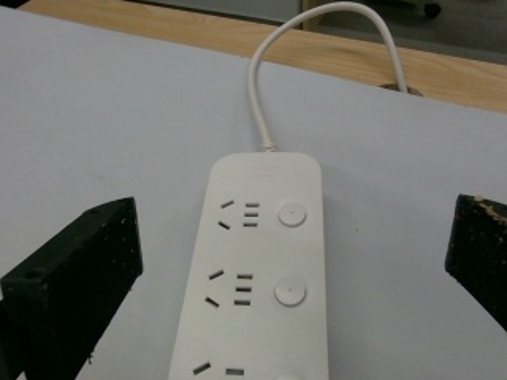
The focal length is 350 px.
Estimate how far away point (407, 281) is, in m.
0.191
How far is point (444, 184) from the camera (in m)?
0.228
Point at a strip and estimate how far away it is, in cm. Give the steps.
Location: (262, 268)
Opposite edges: (190, 266), (324, 266)
Apparent span = 324 − 190 = 134 px
Actual span ≈ 6.7 cm
Depth = focal length × actual span ÷ apparent span = 350 × 6.7 ÷ 134 = 17.5 cm
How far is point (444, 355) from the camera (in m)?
0.168
